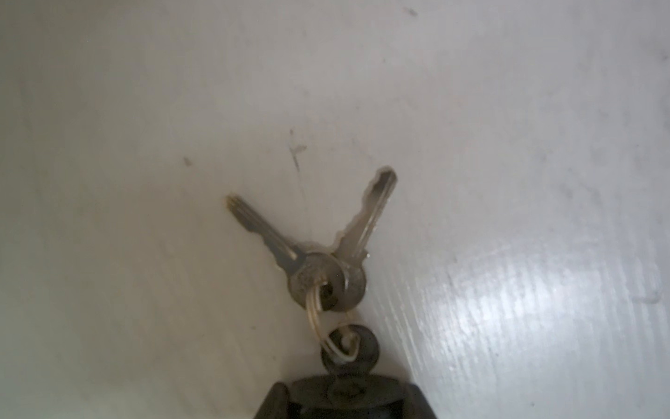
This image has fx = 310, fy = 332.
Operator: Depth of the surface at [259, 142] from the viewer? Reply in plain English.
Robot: Its depth is about 0.084 m.
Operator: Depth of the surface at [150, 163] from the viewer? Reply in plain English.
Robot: Its depth is about 0.086 m.
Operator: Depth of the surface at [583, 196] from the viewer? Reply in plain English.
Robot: Its depth is about 0.080 m.
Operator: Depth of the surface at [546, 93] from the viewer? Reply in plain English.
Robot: Its depth is about 0.076 m.
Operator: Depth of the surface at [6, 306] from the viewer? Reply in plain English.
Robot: Its depth is about 0.096 m.
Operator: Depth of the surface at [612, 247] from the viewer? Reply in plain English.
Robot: Its depth is about 0.082 m.
